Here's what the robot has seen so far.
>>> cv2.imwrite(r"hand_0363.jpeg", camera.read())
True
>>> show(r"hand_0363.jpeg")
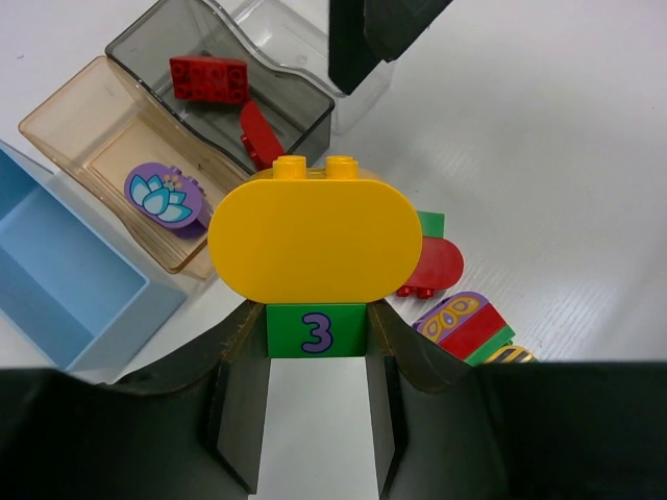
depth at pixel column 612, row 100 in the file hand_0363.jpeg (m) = 0.363
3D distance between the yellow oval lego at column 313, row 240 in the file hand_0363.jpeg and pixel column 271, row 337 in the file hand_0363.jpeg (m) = 0.035
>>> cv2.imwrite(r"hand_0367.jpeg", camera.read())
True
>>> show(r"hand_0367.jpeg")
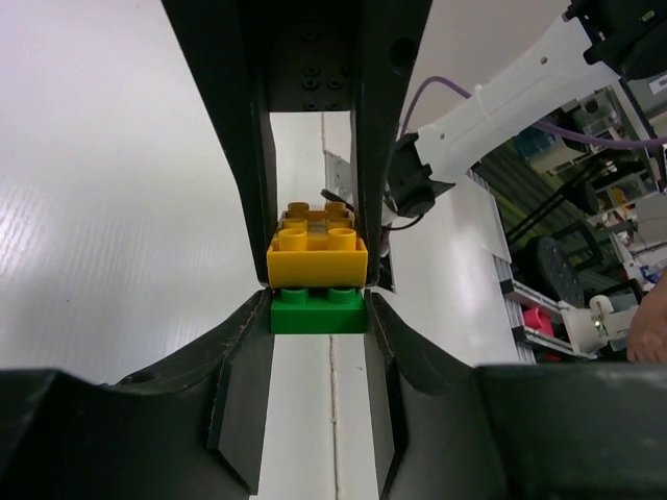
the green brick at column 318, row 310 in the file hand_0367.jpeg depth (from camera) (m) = 0.135
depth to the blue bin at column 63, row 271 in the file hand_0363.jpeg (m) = 0.320
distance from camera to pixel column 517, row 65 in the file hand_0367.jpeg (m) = 0.387
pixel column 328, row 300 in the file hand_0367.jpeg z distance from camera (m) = 0.139
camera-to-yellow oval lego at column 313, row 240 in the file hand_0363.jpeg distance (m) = 0.119
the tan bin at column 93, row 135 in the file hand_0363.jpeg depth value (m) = 0.340
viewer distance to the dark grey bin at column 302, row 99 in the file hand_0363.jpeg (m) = 0.327
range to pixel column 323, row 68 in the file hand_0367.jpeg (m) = 0.153
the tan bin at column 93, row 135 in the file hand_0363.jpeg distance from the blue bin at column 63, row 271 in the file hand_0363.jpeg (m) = 0.115
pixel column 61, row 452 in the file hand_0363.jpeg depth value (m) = 0.039
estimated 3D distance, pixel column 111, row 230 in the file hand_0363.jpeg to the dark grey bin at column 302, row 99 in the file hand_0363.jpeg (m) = 0.176
